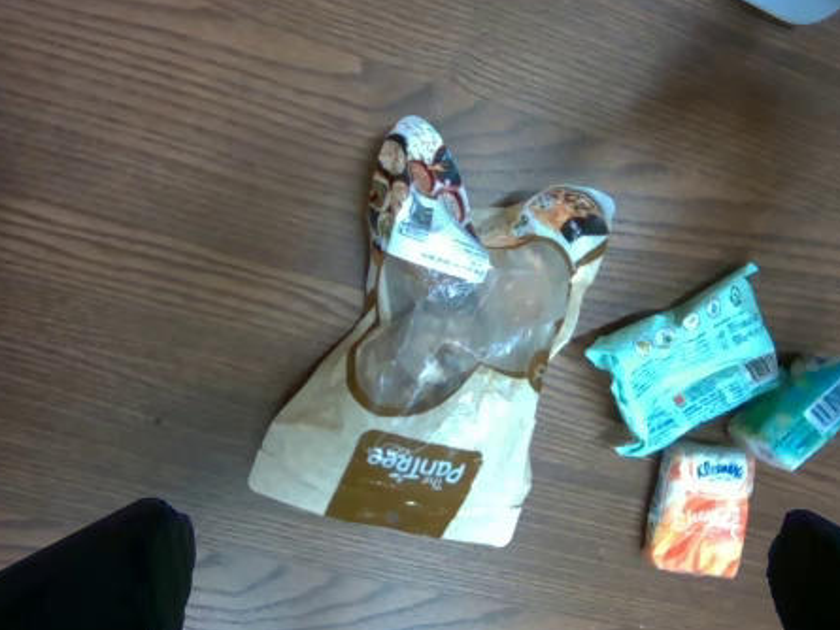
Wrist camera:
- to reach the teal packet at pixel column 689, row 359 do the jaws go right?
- Yes.
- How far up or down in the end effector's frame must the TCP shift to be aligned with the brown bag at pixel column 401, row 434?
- Down: 11.8 cm.
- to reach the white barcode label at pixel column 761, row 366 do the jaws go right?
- Yes.
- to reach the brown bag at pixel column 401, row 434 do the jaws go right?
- No.
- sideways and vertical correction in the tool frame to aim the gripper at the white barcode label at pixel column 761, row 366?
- Right: 16.9 cm and down: 11.2 cm.
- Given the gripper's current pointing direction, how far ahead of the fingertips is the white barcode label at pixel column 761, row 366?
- 24.3 cm.
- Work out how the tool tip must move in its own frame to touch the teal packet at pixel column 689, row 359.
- Right: 12.3 cm, down: 10.3 cm and forward: 23.6 cm.
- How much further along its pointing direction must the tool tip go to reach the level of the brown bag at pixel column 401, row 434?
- 18.5 cm.
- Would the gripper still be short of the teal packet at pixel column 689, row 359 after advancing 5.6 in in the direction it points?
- Yes.
